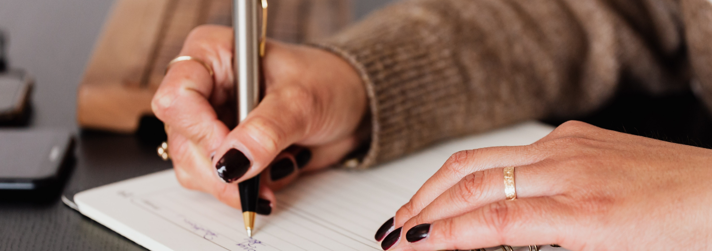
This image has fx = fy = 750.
(1) Compute the real length of the gold ring at pixel (x=191, y=59).
Solution: 0.018 m
(2) Find the distance between the gold ring at pixel (x=191, y=59) and the camera.
Solution: 0.309 m
